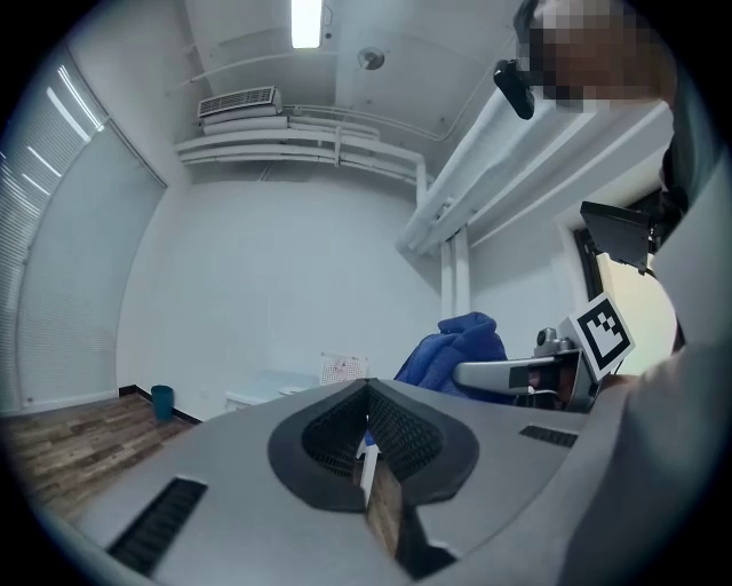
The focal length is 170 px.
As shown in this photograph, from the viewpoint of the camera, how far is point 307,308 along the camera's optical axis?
138.4 cm

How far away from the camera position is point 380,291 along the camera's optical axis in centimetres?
152.4

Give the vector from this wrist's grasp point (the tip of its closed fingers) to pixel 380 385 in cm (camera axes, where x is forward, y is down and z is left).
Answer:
(-0.9, 0.4, -0.1)

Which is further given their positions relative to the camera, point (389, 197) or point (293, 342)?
point (389, 197)

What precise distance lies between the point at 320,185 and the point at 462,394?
2044mm

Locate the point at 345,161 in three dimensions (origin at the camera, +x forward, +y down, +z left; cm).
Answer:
(142.9, -127.8, 19.6)

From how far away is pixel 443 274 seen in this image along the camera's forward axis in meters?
1.35

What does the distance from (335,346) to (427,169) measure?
2061mm

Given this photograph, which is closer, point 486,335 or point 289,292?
point 486,335

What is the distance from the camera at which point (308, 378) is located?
3.834 feet

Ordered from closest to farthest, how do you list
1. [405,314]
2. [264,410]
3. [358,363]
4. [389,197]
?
[264,410] < [358,363] < [405,314] < [389,197]

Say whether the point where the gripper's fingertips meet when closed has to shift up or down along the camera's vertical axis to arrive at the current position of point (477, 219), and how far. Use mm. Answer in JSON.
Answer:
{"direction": "up", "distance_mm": 614}

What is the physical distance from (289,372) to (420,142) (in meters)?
2.61

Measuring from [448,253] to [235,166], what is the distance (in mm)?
2616

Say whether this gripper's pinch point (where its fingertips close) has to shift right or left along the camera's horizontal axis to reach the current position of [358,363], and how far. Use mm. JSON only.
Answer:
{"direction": "left", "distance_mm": 61}

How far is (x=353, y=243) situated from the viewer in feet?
5.16

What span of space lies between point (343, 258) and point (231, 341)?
4.004ft

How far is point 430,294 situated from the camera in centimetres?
160.6

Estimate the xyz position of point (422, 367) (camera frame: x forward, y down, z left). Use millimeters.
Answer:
(190, 88, -67)

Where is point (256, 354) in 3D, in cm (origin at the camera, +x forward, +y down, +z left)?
(123.5, 49.7, 89.7)

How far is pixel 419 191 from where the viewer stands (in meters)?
1.22

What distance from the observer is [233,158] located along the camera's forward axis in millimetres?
1271

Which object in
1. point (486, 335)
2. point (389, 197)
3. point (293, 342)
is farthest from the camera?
point (389, 197)

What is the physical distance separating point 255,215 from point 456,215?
178.0 cm

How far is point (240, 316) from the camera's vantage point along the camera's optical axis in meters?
1.27

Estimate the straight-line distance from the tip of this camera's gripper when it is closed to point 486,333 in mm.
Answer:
131
